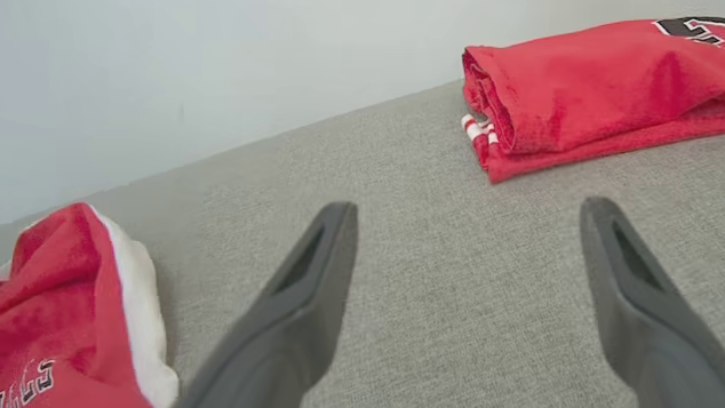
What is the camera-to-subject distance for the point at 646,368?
0.07m

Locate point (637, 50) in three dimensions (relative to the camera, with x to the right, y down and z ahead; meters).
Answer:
(0.161, -0.093, 0.308)

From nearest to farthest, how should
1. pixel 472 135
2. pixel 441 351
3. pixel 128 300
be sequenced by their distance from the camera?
pixel 441 351
pixel 128 300
pixel 472 135

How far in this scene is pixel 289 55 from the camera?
24.33 inches

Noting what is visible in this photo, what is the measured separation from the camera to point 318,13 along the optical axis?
23.62 inches

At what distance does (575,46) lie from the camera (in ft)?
1.17

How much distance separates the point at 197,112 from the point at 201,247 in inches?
13.20

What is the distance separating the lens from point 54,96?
2.075 ft

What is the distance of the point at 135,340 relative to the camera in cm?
26.4

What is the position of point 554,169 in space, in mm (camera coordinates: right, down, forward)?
(105, -20, 298)

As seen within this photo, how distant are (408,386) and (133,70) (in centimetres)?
51.5

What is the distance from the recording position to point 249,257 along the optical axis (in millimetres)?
318

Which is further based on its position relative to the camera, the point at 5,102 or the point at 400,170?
the point at 5,102

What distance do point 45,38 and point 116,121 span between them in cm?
9.7

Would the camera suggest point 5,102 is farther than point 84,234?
Yes

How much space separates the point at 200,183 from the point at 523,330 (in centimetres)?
28.1

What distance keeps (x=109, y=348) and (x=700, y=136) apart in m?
0.31

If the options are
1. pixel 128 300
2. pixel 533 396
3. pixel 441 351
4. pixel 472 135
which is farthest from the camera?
pixel 472 135

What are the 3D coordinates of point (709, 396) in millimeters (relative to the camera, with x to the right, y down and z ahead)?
(43, 24, 63)

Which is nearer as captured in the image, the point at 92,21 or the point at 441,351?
the point at 441,351

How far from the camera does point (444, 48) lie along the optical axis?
617mm

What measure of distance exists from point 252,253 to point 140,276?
0.176 feet

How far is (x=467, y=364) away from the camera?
8.48 inches
